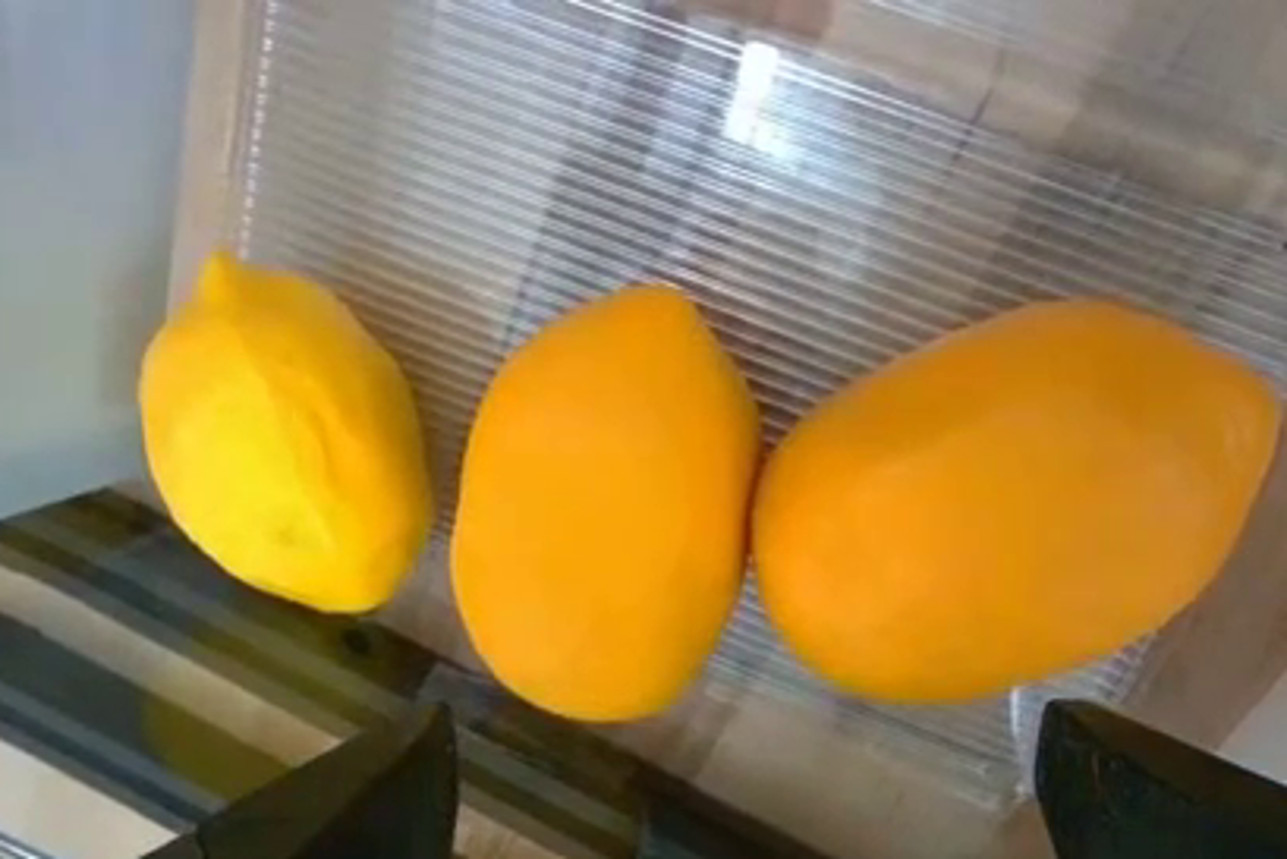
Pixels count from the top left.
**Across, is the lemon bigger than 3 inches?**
no

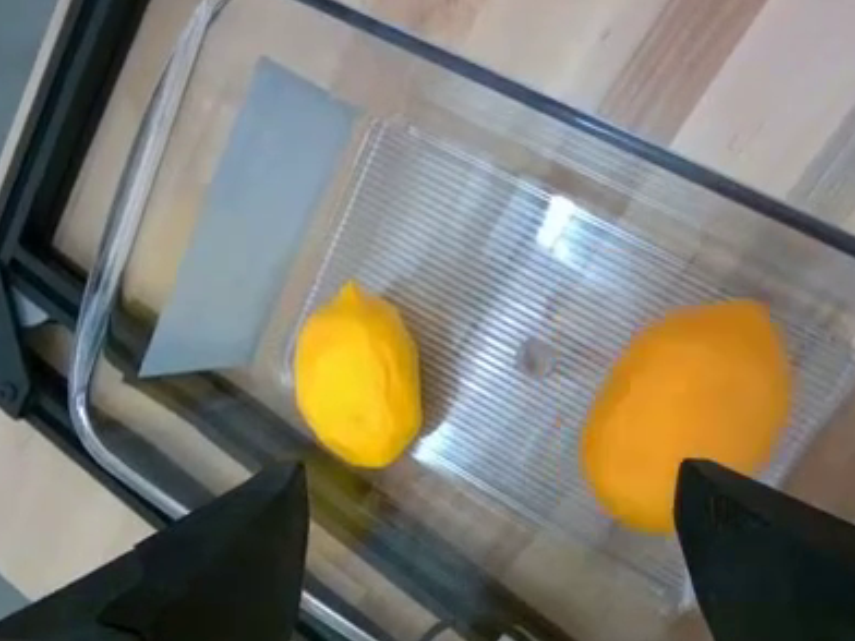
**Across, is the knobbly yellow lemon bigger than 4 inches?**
no

